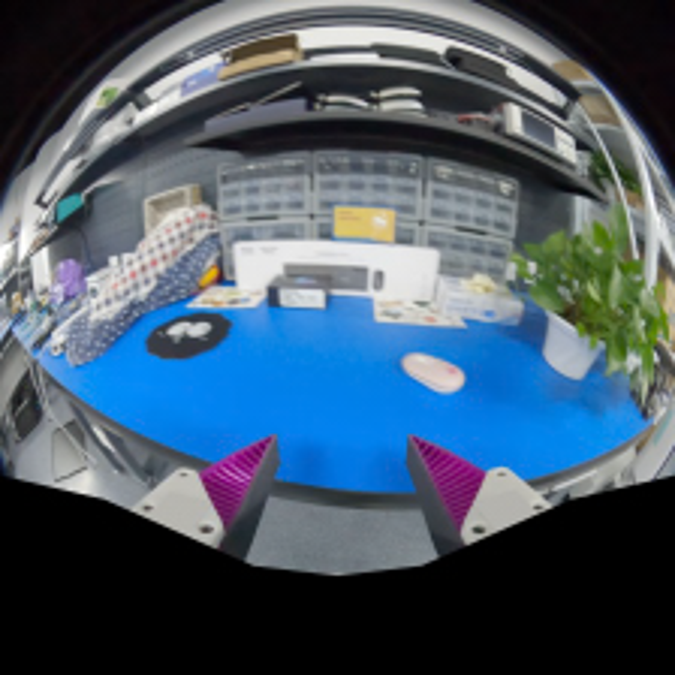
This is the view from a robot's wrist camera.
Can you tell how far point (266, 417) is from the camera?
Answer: about 323 millimetres
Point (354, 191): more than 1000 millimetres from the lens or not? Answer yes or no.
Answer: no
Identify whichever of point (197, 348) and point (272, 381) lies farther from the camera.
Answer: point (197, 348)
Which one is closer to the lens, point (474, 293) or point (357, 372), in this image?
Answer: point (357, 372)
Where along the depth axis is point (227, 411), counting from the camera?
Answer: about 328 millimetres
